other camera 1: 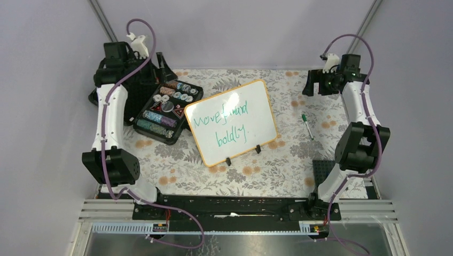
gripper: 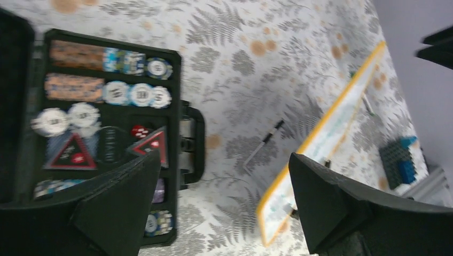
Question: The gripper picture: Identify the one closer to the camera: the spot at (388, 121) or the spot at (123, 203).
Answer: the spot at (123, 203)

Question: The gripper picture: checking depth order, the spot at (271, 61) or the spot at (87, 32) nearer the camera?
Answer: the spot at (87, 32)

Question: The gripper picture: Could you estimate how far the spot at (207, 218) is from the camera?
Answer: about 45.1 centimetres

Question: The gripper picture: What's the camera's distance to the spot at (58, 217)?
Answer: about 6.1 centimetres

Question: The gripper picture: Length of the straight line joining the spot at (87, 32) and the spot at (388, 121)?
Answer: about 82.4 centimetres

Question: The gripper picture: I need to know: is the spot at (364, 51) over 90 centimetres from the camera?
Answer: no

